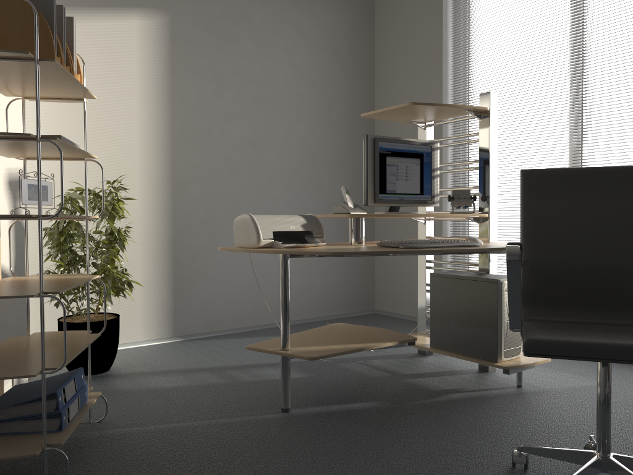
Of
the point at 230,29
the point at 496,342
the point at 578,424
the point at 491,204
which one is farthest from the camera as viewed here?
the point at 230,29

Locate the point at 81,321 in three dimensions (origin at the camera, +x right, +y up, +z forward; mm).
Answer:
(-1321, -474, 3078)

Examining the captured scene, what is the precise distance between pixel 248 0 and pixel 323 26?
73 cm

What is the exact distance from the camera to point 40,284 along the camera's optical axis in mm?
1745

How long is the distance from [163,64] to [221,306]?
180cm

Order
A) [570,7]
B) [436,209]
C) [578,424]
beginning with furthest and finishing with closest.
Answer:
[436,209] → [570,7] → [578,424]

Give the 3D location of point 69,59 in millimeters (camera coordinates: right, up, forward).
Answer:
(-951, 687, 2112)

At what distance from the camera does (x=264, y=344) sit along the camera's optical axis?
8.42 ft

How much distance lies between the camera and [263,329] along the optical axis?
14.1 feet

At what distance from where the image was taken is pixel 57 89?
2.13 metres

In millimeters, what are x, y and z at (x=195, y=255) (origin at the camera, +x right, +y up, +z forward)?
(-891, -134, 4021)

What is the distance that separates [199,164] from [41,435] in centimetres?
248

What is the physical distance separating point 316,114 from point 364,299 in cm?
171

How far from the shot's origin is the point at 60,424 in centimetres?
192

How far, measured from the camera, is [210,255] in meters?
4.09

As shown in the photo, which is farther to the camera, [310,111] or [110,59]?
[310,111]

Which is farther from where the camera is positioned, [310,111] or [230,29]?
[310,111]

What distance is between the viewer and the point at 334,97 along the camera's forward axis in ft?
15.6

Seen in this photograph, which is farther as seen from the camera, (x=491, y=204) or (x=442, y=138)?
(x=442, y=138)

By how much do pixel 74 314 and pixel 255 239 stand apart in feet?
4.08

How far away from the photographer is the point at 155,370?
3162 mm

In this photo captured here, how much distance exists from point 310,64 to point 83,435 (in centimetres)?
340

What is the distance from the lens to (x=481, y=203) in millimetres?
3086
